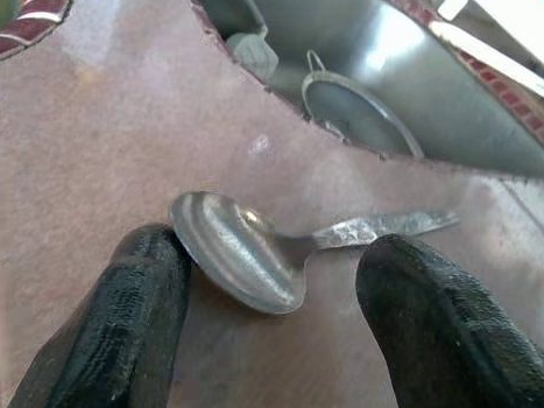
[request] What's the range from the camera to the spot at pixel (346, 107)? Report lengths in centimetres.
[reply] Around 56.5 cm
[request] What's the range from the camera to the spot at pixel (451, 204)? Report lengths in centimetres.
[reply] Around 22.9 cm
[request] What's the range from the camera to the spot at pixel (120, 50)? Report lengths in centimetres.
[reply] Around 16.7 cm
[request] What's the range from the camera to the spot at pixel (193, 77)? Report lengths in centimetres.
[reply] Around 18.1 cm
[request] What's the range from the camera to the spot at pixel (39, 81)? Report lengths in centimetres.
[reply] Around 13.3 cm
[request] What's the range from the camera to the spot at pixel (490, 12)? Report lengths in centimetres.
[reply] Around 54.4 cm
